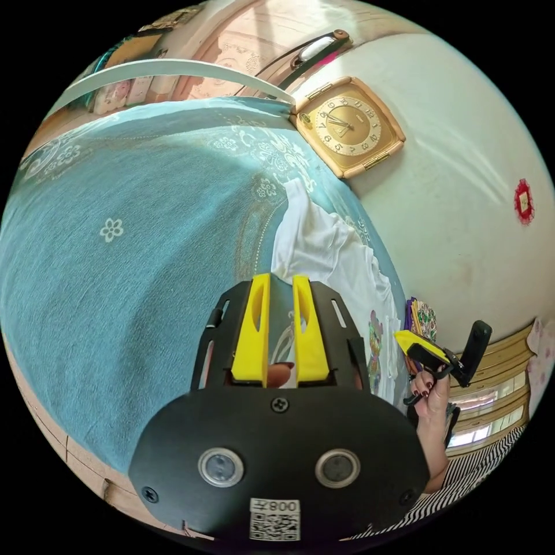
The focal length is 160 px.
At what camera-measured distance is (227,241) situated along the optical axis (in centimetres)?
17.8

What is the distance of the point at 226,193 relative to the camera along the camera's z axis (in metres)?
0.191

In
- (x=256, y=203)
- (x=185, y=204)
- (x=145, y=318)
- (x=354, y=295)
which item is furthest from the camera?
(x=354, y=295)

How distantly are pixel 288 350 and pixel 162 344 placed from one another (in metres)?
0.145

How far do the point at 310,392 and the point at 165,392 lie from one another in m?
0.125

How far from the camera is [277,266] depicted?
213 millimetres

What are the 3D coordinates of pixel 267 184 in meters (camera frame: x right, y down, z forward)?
(-0.024, -0.173, 0.258)

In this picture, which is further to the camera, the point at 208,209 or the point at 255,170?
the point at 255,170

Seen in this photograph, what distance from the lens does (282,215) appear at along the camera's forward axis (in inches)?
10.24

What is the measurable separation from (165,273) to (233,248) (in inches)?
3.21

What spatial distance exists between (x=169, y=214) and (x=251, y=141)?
0.861ft

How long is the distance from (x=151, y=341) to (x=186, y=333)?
0.103 ft

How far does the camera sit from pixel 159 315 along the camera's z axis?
11.1 cm

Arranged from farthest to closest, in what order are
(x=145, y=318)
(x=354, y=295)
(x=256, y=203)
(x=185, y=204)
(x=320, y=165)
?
1. (x=320, y=165)
2. (x=354, y=295)
3. (x=256, y=203)
4. (x=185, y=204)
5. (x=145, y=318)

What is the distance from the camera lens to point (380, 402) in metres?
0.044

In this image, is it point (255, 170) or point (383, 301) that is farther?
point (383, 301)

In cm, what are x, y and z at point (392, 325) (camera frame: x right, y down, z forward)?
(44.0, 17.1, 53.9)

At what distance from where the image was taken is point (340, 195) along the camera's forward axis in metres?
0.507

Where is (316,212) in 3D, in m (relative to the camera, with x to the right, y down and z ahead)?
(0.079, -0.155, 0.338)

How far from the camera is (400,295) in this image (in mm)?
803

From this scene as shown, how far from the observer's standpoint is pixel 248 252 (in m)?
0.196

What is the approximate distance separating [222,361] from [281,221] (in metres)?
0.232

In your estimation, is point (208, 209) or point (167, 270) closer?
point (167, 270)
